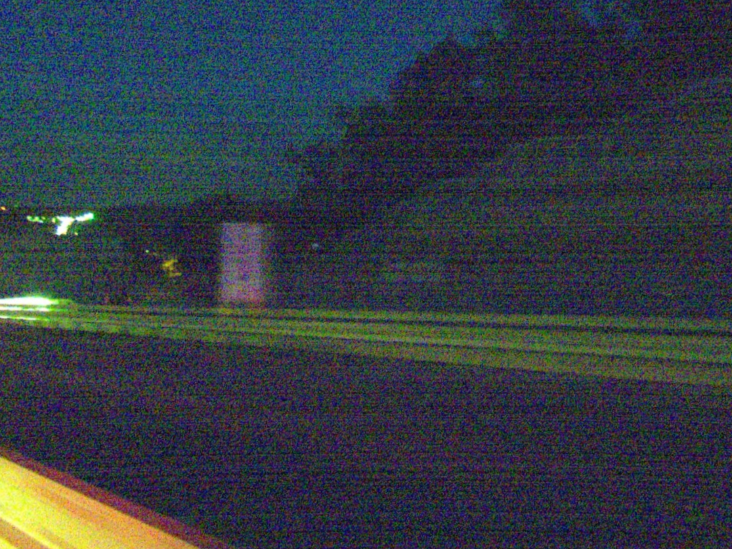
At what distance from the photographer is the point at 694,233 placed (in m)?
44.6

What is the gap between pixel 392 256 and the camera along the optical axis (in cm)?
6658

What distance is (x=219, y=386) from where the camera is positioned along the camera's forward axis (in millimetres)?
10850

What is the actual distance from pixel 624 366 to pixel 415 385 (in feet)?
10.6

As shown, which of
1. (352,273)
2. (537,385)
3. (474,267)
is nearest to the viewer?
(537,385)

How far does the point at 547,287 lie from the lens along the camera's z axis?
5295 cm

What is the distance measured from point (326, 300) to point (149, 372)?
53.7 meters

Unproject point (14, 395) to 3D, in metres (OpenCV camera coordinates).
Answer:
(-5.19, 1.76, 10.66)

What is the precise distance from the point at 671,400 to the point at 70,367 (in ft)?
38.4

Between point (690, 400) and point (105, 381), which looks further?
point (105, 381)

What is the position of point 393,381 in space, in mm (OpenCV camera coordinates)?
(454, 1627, 10554)

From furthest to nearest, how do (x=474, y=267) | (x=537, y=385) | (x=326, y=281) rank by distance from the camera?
(x=326, y=281) → (x=474, y=267) → (x=537, y=385)

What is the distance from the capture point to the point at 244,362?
1411 centimetres

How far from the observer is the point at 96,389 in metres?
10.9

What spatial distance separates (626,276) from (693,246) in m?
5.17

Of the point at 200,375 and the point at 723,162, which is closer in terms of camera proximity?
the point at 200,375

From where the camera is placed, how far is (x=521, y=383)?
390 inches

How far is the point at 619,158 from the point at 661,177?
429cm

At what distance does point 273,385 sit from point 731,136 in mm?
43609

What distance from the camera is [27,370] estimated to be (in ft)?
45.6

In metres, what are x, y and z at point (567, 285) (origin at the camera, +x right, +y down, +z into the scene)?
(15.63, 0.81, 51.03)

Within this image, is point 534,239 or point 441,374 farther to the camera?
point 534,239

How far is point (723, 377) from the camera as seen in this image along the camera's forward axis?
29.4 ft
